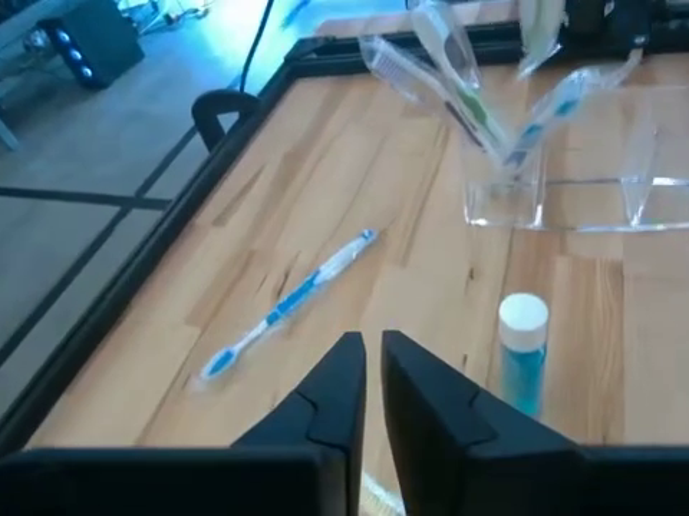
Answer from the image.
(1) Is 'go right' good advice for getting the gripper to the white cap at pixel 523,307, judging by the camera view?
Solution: Yes
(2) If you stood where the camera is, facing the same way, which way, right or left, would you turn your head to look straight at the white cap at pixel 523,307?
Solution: Right
